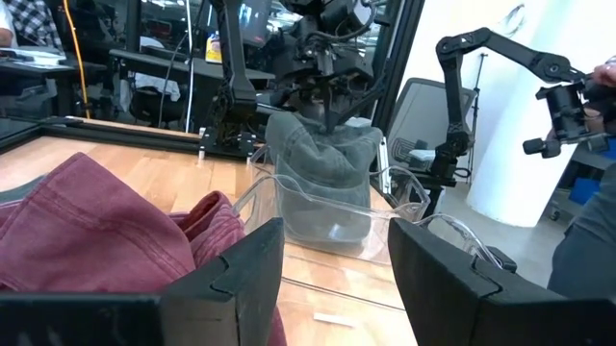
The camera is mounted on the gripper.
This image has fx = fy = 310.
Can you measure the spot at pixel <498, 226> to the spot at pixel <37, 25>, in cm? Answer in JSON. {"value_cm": 423}
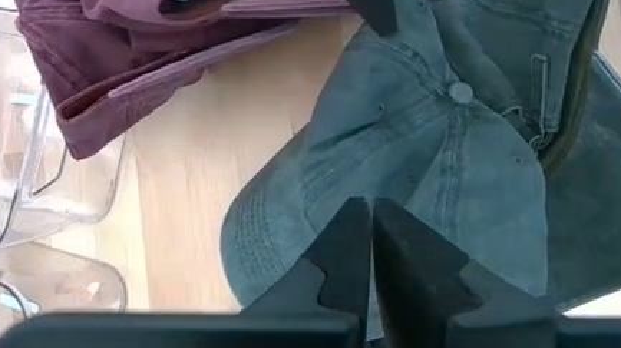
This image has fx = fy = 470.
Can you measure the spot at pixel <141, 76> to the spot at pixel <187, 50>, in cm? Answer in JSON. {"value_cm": 3}
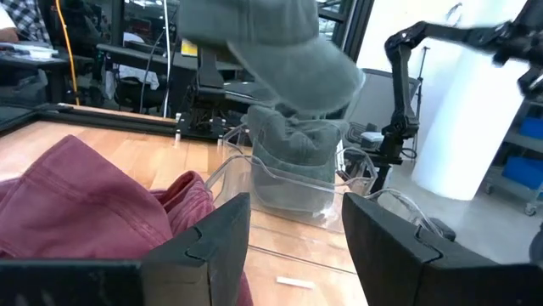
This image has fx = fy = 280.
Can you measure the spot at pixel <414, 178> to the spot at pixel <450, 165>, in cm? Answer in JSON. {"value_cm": 46}
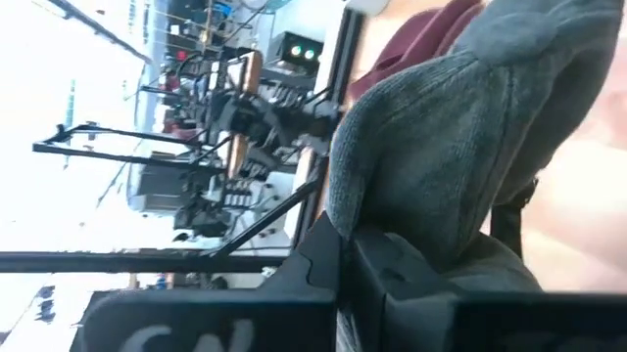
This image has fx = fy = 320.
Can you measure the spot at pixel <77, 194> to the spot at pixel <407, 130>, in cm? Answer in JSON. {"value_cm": 381}
